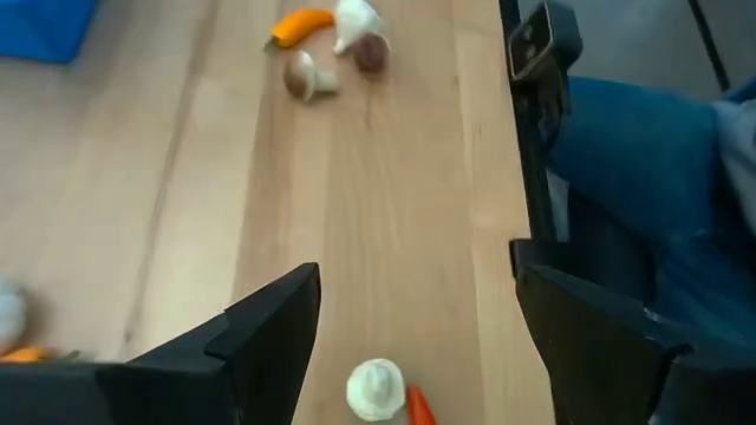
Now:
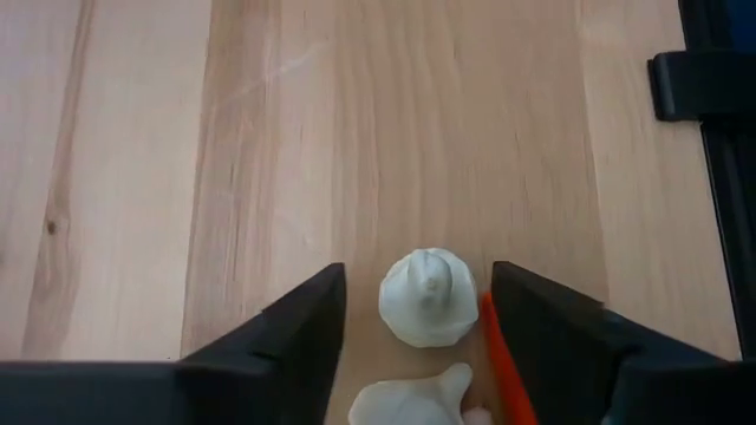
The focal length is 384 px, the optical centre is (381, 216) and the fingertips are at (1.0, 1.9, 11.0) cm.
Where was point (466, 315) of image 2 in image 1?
[398, 401]
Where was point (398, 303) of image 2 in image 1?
[359, 394]
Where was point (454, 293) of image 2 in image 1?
[393, 388]
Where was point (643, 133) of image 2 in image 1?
[505, 288]
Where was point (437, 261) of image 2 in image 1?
[383, 368]
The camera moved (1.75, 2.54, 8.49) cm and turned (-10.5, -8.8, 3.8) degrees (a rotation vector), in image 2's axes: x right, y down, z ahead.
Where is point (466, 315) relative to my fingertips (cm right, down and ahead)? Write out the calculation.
Match in image 1: (398, 401)
Lens distortion: small
With the camera's turn undone = (398, 401) rotated by (10.5, 8.8, -3.8) degrees = (464, 320)
Disparity in y = 320 - 315 = 5 px, too small to triangulate
Estimated depth ≈ 11.4 cm
Right of the camera = (x - centre x) * depth / focal length = (466 - 381) * 11.4 / 384 = 2.5 cm
Down from the camera = (y - centre y) * depth / focal length = (315 - 216) * 11.4 / 384 = 2.9 cm
From the fingertips = (right, down, depth) - fingertips = (2.5, 2.9, 11.4) - (1.0, 1.9, 11.0) = (1.5, 1.0, 0.4) cm
Between the fingers? maybe
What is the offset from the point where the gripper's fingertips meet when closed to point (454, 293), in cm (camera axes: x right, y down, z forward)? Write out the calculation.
Match in image 1: (393, 388)
Lens distortion: small, but there's too little parallax to triangulate reliably
Estimated depth ≈ 11.3 cm
Right of the camera = (x - centre x) * depth / focal length = (454 - 381) * 11.3 / 384 = 2.1 cm
Down from the camera = (y - centre y) * depth / focal length = (293 - 216) * 11.3 / 384 = 2.3 cm
From the fingertips = (right, down, depth) - fingertips = (2.1, 2.3, 11.3) - (1.0, 1.9, 11.0) = (1.1, 0.4, 0.3) cm
Between the fingers? yes
